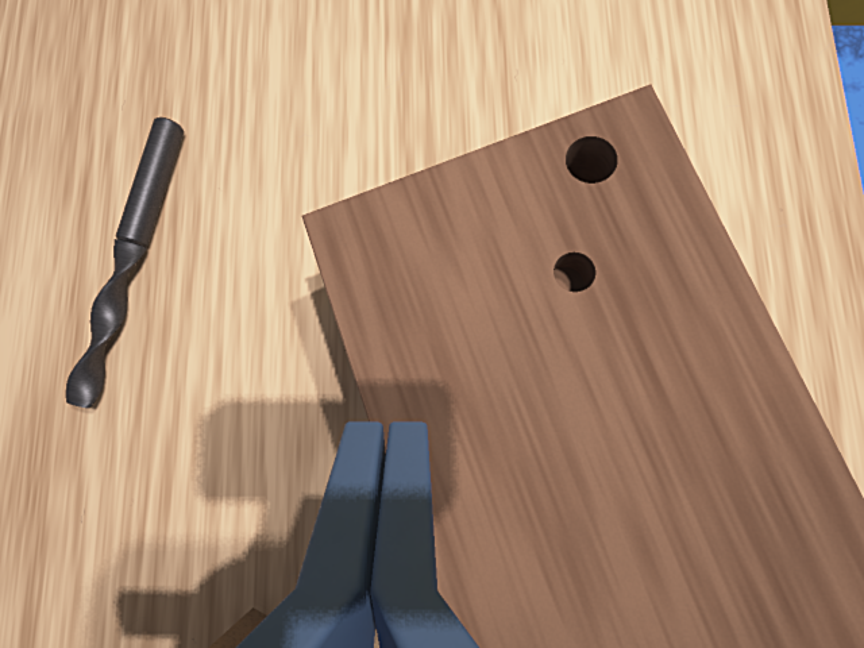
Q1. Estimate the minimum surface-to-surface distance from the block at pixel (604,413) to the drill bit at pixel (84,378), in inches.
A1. 3

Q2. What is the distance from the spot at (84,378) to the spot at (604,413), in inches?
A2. 8

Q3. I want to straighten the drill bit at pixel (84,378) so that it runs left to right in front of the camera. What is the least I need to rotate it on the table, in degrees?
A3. 78

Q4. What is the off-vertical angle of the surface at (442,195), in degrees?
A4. 90

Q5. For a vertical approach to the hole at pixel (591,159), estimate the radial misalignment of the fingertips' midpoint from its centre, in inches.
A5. 4

